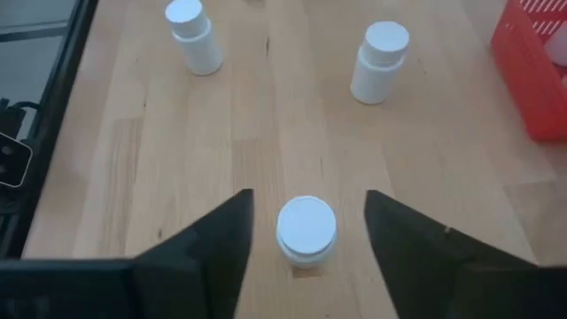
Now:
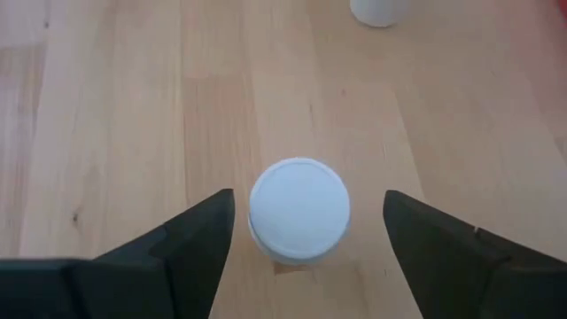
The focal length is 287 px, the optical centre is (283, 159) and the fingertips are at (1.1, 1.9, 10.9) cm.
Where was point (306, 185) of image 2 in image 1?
[309, 212]
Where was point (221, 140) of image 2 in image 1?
[258, 184]
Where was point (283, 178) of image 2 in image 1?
[295, 208]
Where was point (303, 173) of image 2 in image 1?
[308, 205]
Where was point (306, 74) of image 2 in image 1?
[318, 138]
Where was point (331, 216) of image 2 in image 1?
[324, 229]
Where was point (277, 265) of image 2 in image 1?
[295, 269]
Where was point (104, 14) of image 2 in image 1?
[182, 97]
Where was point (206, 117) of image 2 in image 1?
[248, 168]
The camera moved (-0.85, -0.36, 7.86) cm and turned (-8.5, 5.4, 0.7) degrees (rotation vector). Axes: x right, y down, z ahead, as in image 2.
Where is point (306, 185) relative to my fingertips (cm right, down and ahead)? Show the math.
Match in image 1: (309, 212)
Lens distortion: small
Corrected for the turn = (309, 212) rotated by (8.5, -5.4, -0.7) degrees = (282, 169)
Parallax in x = 282 - 306 = -24 px
Pixels from centre = 282 - 283 = -1 px
Depth = (focal length * move right - pixels from centre * move ahead) / parallax = (287 * (-0.85) - (-1) * 7.86) / (-24) = (-243.95 - (-7.86)) / (-24) = -236.09 / (-24) = 9.8 cm
Right of the camera = (x - centre x) * depth / focal length = (306 - 283) * 9.8 / 287 = 0.8 cm
Down from the camera = (y - centre y) * depth / focal length = (185 - 159) * 9.8 / 287 = 0.9 cm
From the fingertips = (right, down, depth) - fingertips = (0.8, 0.9, 9.8) - (1.1, 1.9, 10.9) = (-0.3, -1.0, -1.1) cm
Between the fingers? maybe
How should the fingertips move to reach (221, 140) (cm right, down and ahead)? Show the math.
Match in image 1: (258, 184)
Lens distortion: small, but the parallax is too slight for a reliable depth
Depth by eye ~ 18.2 cm
Right of the camera = (x - centre x) * depth / focal length = (221 - 283) * 18.2 / 287 = -3.9 cm
Down from the camera = (y - centre y) * depth / focal length = (140 - 159) * 18.2 / 287 = -1.2 cm
From the fingertips = (right, down, depth) - fingertips = (-3.9, -1.2, 18.2) - (1.1, 1.9, 10.9) = (-5.0, -3.1, 7.3) cm
Between the fingers? no
